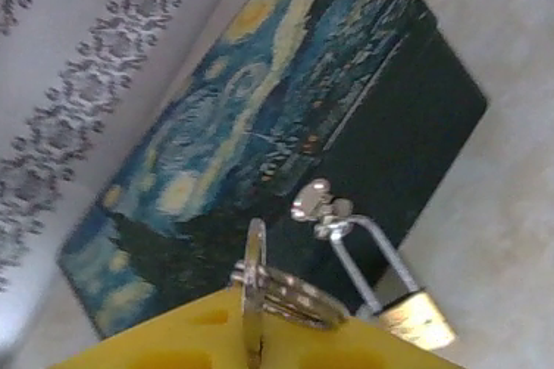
- When the shackle at column 357, row 258 is moved to the box at column 277, row 134, is the motion up or down in the image?
- up
- Along the horizontal axis, is the box at column 277, row 134 right of the end effector? True or false?
- true
- Would the fingertips stop short of being level with the shackle at column 357, row 258 if the gripper moved 30 cm the way it points? True or false?
- false
- What's the sideways direction that gets the gripper in line with the shackle at column 357, row 258?
- right
- Moving forward 10 cm, would the gripper's fingertips go farther than the box at column 277, row 134? True or false?
- false
